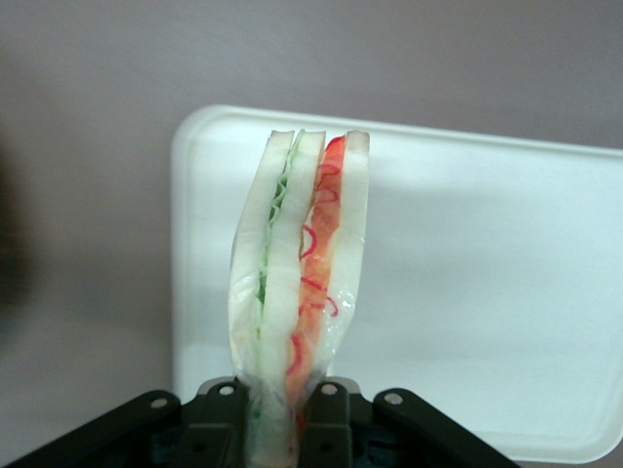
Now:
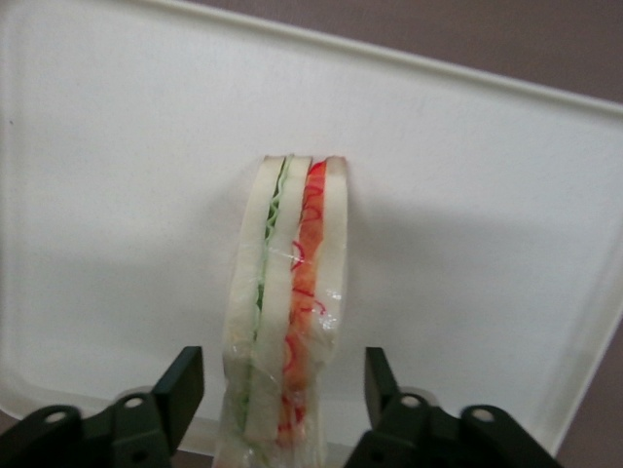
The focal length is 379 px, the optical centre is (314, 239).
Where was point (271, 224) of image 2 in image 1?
moved
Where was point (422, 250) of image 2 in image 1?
[521, 274]
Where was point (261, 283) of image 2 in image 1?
moved
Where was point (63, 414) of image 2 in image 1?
on the gripper
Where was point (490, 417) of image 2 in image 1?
on the gripper
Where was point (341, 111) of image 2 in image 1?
[457, 180]
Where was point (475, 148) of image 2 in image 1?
[559, 195]
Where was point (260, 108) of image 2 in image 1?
[396, 185]
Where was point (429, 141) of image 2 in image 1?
[525, 194]
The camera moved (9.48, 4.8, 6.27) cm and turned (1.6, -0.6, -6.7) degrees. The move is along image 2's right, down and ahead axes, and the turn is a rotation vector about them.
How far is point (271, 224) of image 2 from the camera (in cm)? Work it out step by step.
In image 1: it moved, so can't triangulate
Estimated depth ≈ 17.1 cm
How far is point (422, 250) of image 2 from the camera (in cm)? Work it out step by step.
In image 1: (521, 274)
Lens distortion: small
Corrected for the turn = (521, 274) rotated by (-1.6, 0.6, 6.7) degrees = (521, 309)
Shift in x = 521 - 422 = 99 px
Pixels from centre = 521 - 314 = 207 px
Depth = (focal length × move right - pixels from centre × move ahead) / shift = (379 × 9.48 - 207 × 6.27) / 99 = (3592.92 - 1297.89) / 99 = 2295.03 / 99 = 23.2 cm
